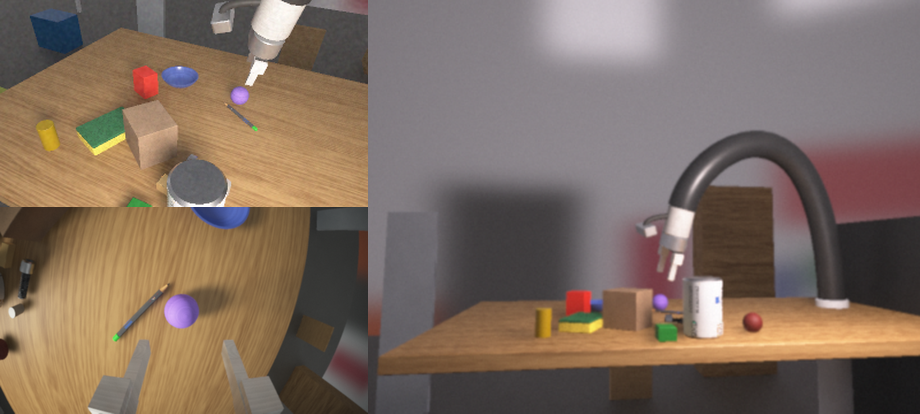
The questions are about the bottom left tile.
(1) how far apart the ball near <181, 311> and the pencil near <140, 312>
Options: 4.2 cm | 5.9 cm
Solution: 5.9 cm
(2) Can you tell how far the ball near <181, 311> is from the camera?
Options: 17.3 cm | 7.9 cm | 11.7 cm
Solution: 17.3 cm
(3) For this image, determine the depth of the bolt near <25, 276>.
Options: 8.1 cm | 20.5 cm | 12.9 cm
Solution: 12.9 cm
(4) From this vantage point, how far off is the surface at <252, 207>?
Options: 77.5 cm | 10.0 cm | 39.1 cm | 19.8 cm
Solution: 19.8 cm
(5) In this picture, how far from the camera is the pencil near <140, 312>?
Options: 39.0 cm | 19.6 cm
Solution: 19.6 cm
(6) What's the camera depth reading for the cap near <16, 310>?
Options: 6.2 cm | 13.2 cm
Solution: 13.2 cm
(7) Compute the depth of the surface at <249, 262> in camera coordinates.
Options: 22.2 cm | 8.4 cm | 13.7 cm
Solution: 22.2 cm
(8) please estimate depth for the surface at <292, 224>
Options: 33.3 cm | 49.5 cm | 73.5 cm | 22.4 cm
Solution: 22.4 cm
